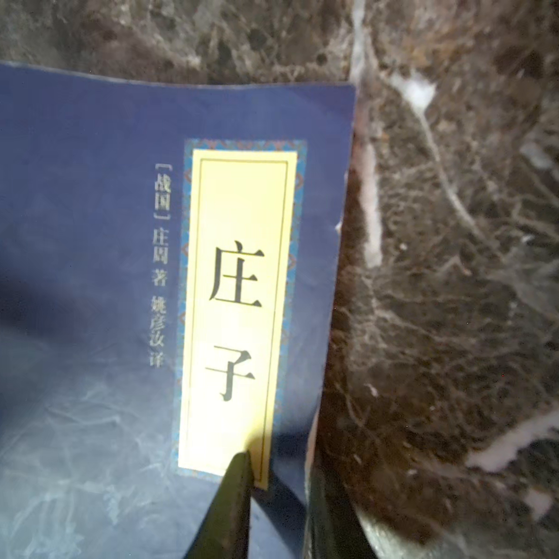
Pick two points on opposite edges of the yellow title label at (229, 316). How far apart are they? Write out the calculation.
Actual size ≈ 2.8 cm
Edge pixels: (185, 313), (281, 320)
Size in the image = √((281 - 185)² + (320 - 313)²) = 96 px
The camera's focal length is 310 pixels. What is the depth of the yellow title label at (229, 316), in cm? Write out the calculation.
Depth = focal length · actual size / size in the image = 310 · 2.8 / 96 = 9.0 cm
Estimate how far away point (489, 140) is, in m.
0.074
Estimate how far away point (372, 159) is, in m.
0.084
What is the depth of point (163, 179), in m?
0.087
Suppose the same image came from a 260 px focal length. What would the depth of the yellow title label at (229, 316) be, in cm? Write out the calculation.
Depth = focal length · actual size / size in the image = 260 · 2.8 / 96 = 7.6 cm
